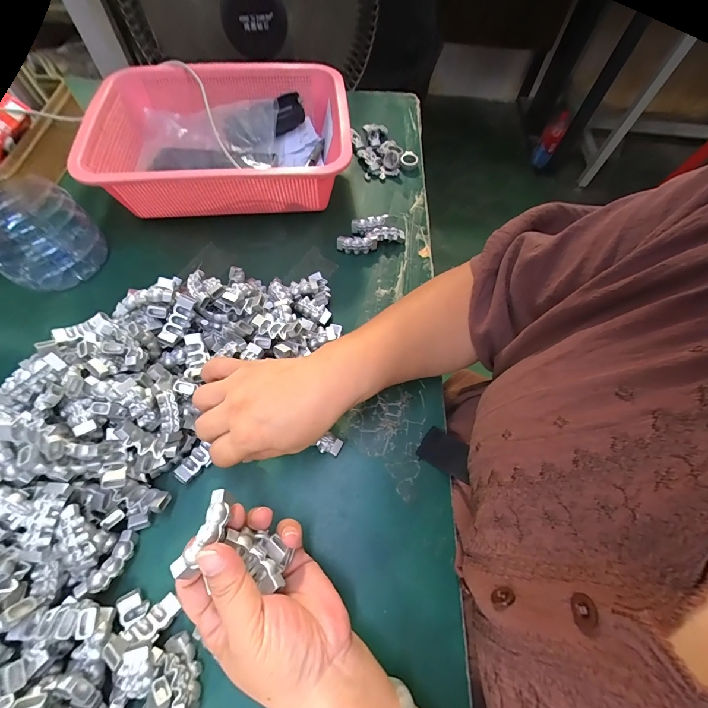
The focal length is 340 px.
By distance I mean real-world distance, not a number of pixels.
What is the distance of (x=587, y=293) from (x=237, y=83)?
51.8 centimetres

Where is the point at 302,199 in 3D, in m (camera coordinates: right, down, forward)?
(-0.064, -0.188, 0.415)

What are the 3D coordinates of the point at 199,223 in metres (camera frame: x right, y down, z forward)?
(-0.197, -0.167, 0.433)

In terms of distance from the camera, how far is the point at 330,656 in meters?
0.194

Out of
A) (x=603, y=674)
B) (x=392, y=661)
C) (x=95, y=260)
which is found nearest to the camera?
(x=603, y=674)

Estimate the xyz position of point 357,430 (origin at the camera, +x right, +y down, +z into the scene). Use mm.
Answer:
(4, 72, 319)

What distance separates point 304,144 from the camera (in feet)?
1.521

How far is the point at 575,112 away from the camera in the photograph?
65.31 inches

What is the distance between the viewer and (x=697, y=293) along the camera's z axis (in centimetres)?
16.0

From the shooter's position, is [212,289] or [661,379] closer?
[661,379]

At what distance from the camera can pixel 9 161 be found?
397mm

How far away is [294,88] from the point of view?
18.16 inches

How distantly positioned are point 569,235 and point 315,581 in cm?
30.1

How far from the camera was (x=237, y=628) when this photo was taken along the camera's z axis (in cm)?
17.9

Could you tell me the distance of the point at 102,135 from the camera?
39.6 cm

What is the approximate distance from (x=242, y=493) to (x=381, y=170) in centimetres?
44.5

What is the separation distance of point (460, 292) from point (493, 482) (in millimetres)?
167

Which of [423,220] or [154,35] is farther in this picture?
[154,35]

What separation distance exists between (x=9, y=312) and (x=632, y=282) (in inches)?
22.21

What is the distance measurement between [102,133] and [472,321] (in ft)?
1.540

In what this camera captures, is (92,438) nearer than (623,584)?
No

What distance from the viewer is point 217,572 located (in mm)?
183

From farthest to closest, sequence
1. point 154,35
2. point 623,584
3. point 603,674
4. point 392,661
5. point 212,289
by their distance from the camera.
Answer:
point 154,35 > point 212,289 > point 392,661 > point 623,584 > point 603,674
